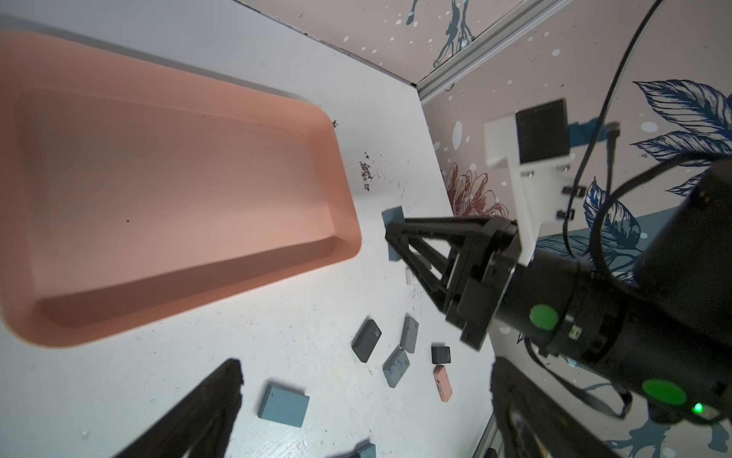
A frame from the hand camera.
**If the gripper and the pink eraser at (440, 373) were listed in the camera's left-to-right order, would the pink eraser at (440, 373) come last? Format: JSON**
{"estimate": "yes"}

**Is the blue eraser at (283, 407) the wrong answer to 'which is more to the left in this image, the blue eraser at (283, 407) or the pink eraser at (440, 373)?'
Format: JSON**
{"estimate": "no"}

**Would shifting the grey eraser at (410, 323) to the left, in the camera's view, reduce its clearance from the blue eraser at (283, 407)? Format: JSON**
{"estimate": "yes"}

